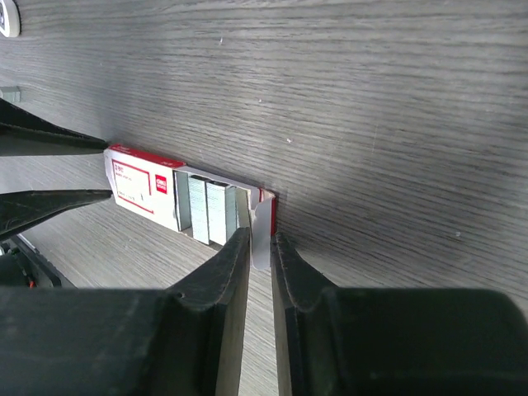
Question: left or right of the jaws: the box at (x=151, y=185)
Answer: Looks like left.

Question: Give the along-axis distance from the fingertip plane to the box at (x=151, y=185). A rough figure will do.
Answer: 0.04 meters.

